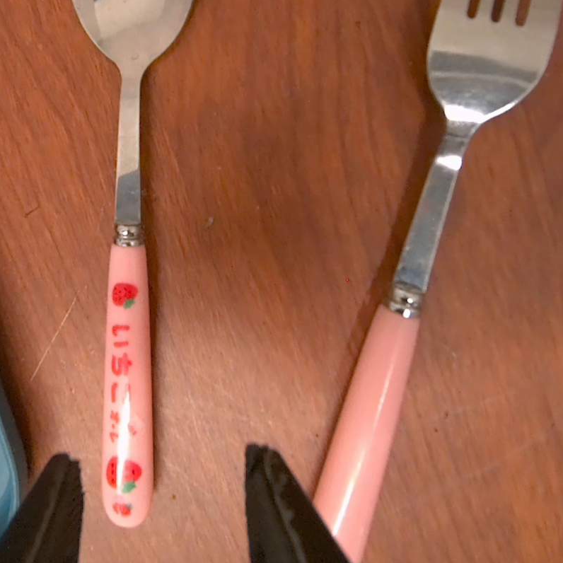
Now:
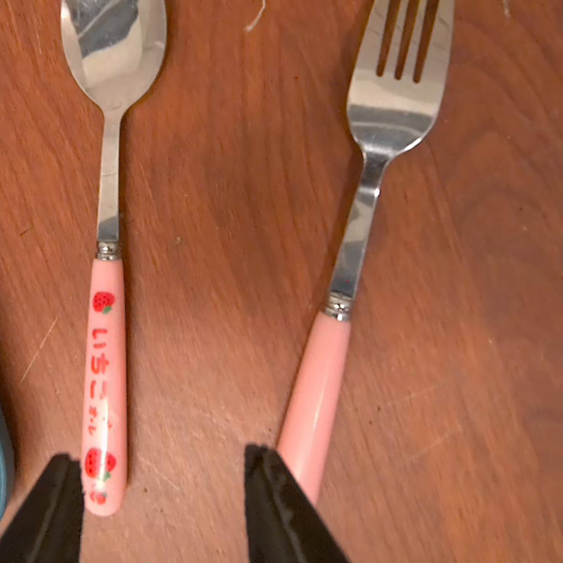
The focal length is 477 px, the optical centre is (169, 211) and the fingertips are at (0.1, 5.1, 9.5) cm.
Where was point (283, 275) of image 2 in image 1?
[336, 262]
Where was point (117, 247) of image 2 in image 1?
[139, 230]
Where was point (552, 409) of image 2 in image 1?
out of view
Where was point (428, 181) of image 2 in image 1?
[520, 149]
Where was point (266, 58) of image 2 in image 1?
out of view
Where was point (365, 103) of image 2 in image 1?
[457, 51]
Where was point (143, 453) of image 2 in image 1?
[171, 458]
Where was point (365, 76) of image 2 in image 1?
[452, 18]
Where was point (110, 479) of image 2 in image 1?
[136, 489]
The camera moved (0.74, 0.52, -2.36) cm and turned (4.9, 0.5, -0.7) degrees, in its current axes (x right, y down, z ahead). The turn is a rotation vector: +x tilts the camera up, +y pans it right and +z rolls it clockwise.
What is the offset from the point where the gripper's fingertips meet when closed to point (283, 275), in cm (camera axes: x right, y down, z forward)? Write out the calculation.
Match in image 1: (336, 262)
Lens distortion: small
Corrected for the turn = (336, 262) rotated by (-4.9, -0.5, 0.7) degrees = (333, 306)
Shift in x = 333 - 283 = 50 px
Pixels from centre = 333 - 169 = 164 px
Depth = (focal length · move right - pixels from centre · move ahead) / shift = (477 · 0.74 - 164 · (-2.36)) / 50 = (352.98 - (-387.04)) / 50 = 740.02 / 50 = 14.8 cm
Right of the camera = (x - centre x) · depth / focal length = (283 - 169) · 14.8 / 477 = 3.5 cm
Down from the camera = (y - centre y) · depth / focal length = (275 - 211) · 14.8 / 477 = 2.0 cm
From the fingertips = (right, down, depth) - fingertips = (3.5, 2.0, 14.8) - (0.1, 5.1, 9.5) = (3.4, -3.1, 5.3) cm
Between the fingers? no
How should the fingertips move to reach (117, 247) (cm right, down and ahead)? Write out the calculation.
Match in image 1: (139, 230)
Lens distortion: small
Corrected for the turn = (139, 230) rotated by (-4.9, -0.5, 0.7) degrees = (134, 271)
Shift in y = 271 - 247 = 24 px
Pixels from centre = 271 - 211 = 60 px
Depth = (focal length · move down - pixels from centre · move ahead) / shift = (477 · 0.52 - 60 · (-2.36)) / 24 = (248.04 - (-141.6)) / 24 = 389.64 / 24 = 16.2 cm
Right of the camera = (x - centre x) · depth / focal length = (117 - 169) · 16.2 / 477 = -1.8 cm
Down from the camera = (y - centre y) · depth / focal length = (247 - 211) · 16.2 / 477 = 1.2 cm
From the fingertips = (right, down, depth) - fingertips = (-1.8, 1.2, 16.2) - (0.1, 5.1, 9.5) = (-1.9, -3.9, 6.7) cm
Between the fingers? no
